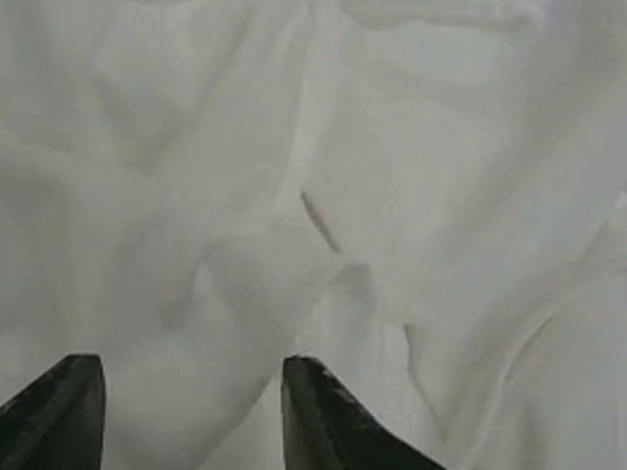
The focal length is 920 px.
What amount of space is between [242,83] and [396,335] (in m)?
0.06

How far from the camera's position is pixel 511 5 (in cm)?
21.2

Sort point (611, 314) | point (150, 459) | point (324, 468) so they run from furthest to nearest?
point (611, 314) > point (150, 459) > point (324, 468)

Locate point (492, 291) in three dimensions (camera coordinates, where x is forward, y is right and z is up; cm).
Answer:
(20.4, 3.9, -1.2)

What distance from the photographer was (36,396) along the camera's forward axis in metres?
0.12

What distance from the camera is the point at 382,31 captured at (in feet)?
0.68

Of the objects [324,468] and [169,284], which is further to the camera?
[169,284]

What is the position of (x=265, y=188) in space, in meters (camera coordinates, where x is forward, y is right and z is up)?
(0.198, -0.011, 0.010)

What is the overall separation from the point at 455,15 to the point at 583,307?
0.232ft

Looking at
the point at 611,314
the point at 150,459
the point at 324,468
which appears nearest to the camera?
the point at 324,468

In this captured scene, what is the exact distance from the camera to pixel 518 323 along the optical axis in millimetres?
204

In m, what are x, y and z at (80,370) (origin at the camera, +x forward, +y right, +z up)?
(0.134, -0.035, -0.020)

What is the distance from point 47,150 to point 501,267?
0.10 m

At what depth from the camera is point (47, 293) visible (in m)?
0.19

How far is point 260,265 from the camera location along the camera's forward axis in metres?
0.19

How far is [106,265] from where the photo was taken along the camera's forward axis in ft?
0.62

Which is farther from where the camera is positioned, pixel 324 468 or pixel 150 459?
pixel 150 459

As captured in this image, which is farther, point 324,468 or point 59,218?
point 59,218

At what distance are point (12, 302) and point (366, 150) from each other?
8.3cm

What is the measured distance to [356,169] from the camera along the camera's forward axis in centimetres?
20.2

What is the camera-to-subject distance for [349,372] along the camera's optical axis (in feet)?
0.64
